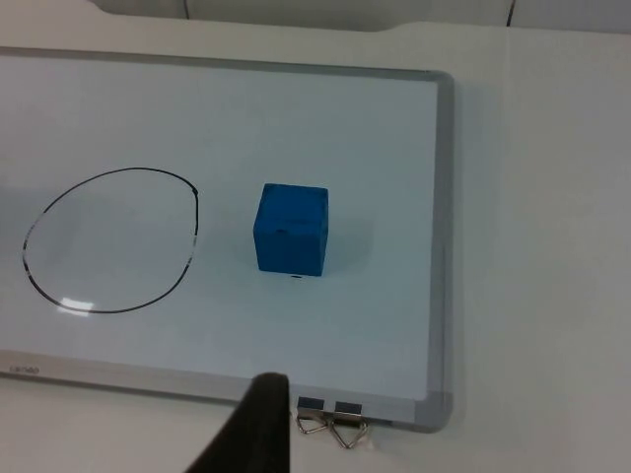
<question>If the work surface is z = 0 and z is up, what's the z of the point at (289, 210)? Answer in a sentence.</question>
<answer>Its height is 5.4 cm.</answer>
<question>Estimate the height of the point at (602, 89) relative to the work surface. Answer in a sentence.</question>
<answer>Its height is 0.0 cm.</answer>
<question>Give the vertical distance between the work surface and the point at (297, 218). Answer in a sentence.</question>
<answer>It's 5.4 cm up.</answer>
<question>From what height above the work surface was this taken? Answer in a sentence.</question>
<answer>It's 37.6 cm up.</answer>
